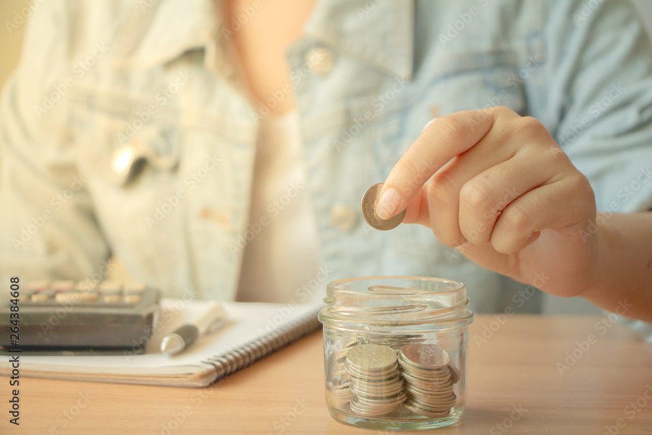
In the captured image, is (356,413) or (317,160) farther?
(317,160)

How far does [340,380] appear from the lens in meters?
0.36

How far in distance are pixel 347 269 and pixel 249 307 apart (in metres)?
0.33

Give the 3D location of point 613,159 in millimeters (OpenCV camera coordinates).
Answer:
(442, -89, 764)

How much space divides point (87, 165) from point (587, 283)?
1.03 m

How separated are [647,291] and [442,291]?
0.31 meters

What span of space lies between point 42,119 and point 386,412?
1.11 meters

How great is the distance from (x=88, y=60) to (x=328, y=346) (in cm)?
103

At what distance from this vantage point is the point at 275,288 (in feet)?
3.51

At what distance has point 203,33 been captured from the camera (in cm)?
104

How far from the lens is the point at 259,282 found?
1.08m

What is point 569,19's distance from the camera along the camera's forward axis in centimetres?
87

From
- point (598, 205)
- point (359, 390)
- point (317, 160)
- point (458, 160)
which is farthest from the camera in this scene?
point (317, 160)

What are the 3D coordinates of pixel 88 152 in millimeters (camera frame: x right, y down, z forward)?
(-536, -146, 1120)

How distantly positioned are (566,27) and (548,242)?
1.86 ft

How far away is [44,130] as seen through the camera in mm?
1134

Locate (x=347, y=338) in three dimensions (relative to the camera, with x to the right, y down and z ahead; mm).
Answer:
(16, 88, 363)

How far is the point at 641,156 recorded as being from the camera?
737mm

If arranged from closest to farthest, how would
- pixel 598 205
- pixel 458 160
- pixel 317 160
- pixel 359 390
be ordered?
pixel 359 390, pixel 458 160, pixel 598 205, pixel 317 160

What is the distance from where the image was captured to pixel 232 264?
103 cm

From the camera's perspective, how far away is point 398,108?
3.14 feet

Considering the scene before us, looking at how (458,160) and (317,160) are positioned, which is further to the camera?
(317,160)

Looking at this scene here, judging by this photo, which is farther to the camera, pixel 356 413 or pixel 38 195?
pixel 38 195
